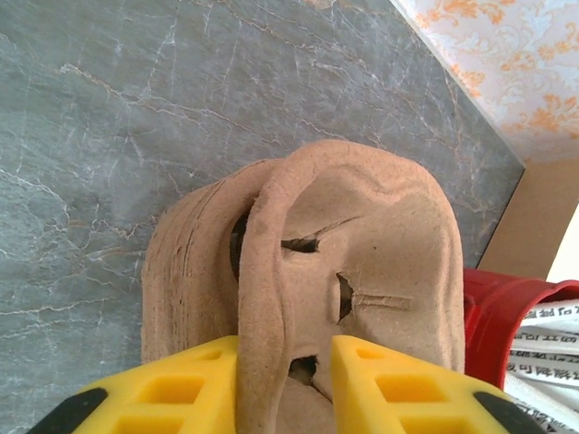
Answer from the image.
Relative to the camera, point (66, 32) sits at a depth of 164 mm.
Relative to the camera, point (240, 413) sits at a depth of 77 mm.
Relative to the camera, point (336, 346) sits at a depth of 85 mm.
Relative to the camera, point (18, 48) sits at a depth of 155 mm.
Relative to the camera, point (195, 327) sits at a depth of 95 mm.
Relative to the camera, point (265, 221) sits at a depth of 83 mm.
